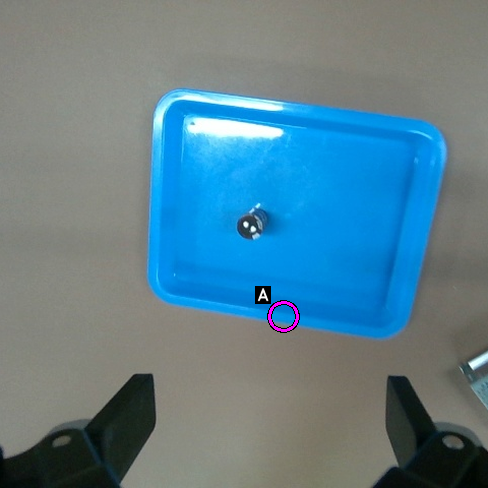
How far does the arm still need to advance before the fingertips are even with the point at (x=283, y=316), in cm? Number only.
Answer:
33.8
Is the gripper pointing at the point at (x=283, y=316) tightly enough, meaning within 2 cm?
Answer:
no
